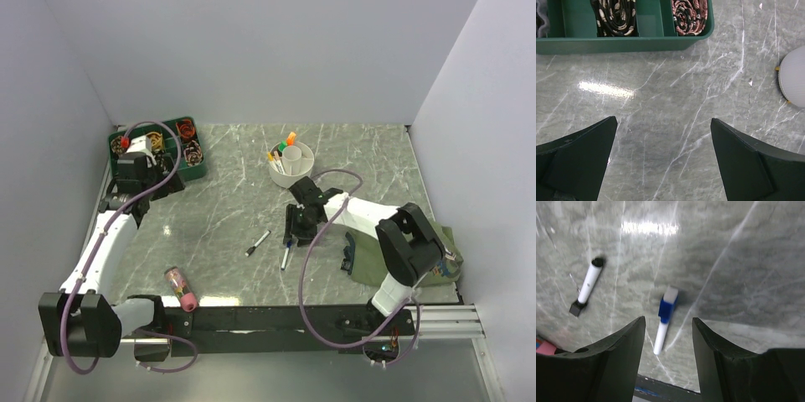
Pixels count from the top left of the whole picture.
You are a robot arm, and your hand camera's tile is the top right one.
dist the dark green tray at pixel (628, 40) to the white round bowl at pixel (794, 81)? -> 35.0 centimetres
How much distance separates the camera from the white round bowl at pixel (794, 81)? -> 35.0 centimetres
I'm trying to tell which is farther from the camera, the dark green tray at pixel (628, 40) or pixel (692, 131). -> Pixel (692, 131)
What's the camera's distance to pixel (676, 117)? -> 33.3 centimetres
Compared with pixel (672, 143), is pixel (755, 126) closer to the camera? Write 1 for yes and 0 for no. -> 0
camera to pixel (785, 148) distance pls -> 40.6 centimetres
